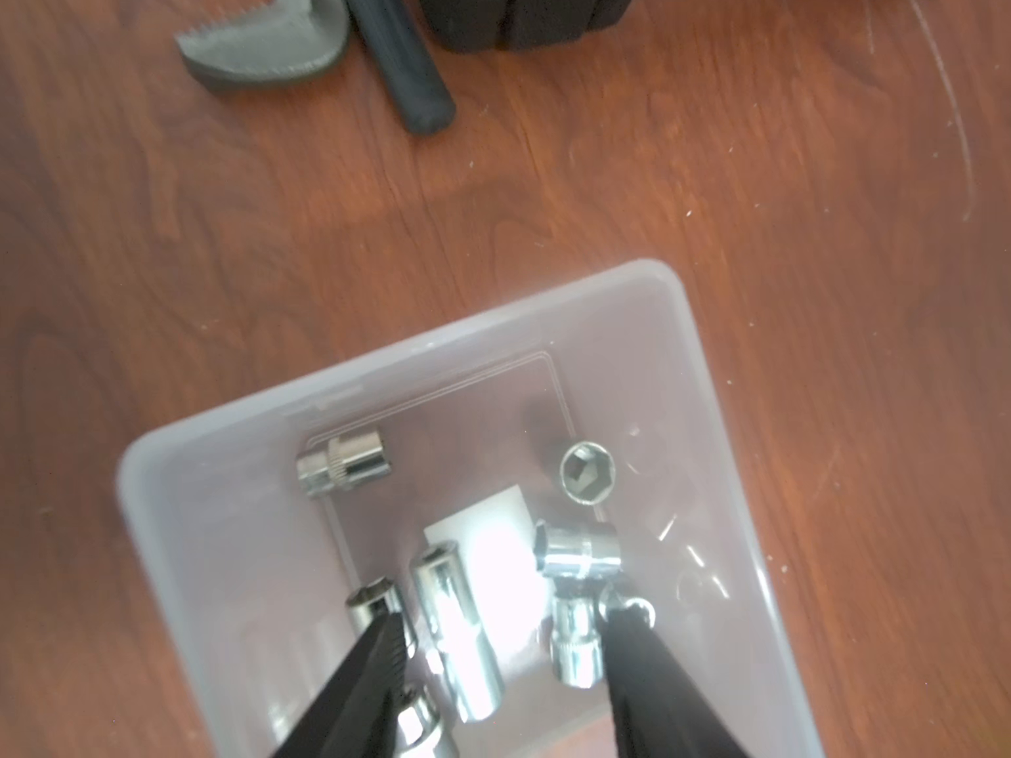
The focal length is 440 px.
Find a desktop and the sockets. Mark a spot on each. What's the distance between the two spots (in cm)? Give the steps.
Desktop: pixel (845, 243), depth: about 18.8 cm
Sockets: pixel (455, 619), depth: about 14.4 cm
Difference across the image: about 20.5 cm
Depth difference = 18.8 - 14.4 = 4.4 cm
Distance = sqrt(difference across the image^2 + depth difference^2) = sqrt(20.5^2 + 4.4^2) = 21.0 cm
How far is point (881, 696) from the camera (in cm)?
18.8
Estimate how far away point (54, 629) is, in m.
0.134
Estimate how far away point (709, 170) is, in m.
0.178
